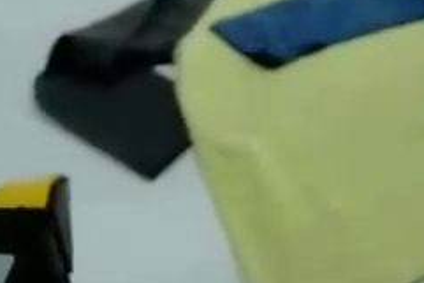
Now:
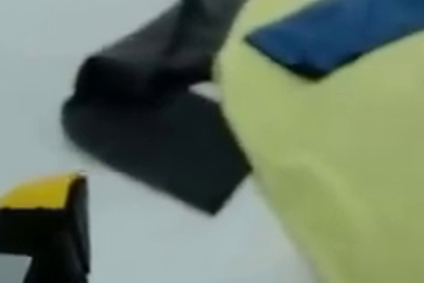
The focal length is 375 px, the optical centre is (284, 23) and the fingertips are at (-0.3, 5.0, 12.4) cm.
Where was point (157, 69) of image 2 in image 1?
[122, 49]
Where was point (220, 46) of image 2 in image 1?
[186, 32]
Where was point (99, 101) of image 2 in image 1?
[67, 74]
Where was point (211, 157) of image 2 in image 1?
[158, 130]
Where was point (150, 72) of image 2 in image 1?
[115, 52]
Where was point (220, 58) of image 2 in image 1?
[183, 43]
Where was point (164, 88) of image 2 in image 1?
[128, 67]
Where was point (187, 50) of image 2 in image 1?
[154, 34]
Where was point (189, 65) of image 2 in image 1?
[153, 48]
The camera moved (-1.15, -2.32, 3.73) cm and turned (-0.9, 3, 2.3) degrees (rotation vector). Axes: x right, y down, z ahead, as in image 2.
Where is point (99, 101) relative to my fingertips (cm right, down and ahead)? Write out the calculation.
Same point in image 1: (67, 74)
Lens distortion: too large to triangulate
Depth: about 26.5 cm
Right of the camera: about -14.6 cm
Down from the camera: about 6.1 cm
Offset = (right, down, depth) - fingertips = (-14.6, 6.1, 26.5) - (-0.3, 5.0, 12.4) = (-14.3, 1.1, 14.1) cm
Between the fingers? no
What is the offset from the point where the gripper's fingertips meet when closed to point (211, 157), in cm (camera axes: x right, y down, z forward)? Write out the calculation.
Same point in image 1: (158, 130)
Lens distortion: too large to triangulate
Depth: about 24.8 cm
Right of the camera: about -5.1 cm
Down from the camera: about 9.4 cm
Offset = (right, down, depth) - fingertips = (-5.1, 9.4, 24.8) - (-0.3, 5.0, 12.4) = (-4.8, 4.4, 12.4) cm
Between the fingers? no
